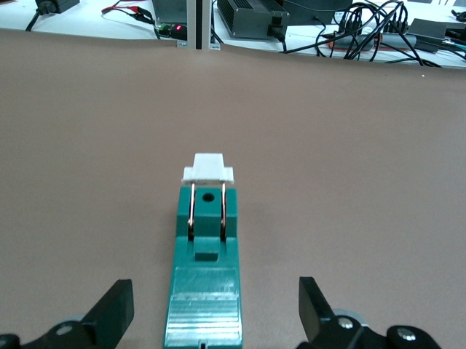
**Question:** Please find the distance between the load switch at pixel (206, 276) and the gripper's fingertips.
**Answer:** 1 centimeter

